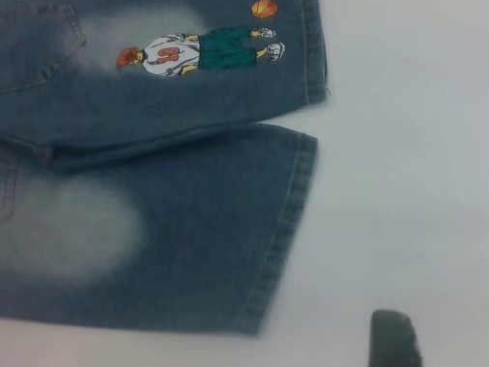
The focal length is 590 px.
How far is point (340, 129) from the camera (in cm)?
52.8
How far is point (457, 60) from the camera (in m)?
0.559
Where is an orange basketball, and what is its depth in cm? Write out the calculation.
Position in the image: (263, 9)
Edge pixels: (252, 8), (277, 8)
Size in the image = 277 - 252 = 25 px
True size ~ 2.7 cm
Depth = focal length * true size / size in the image = 590 * 2.7 / 25 = 63.7 cm
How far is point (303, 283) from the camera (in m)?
0.448
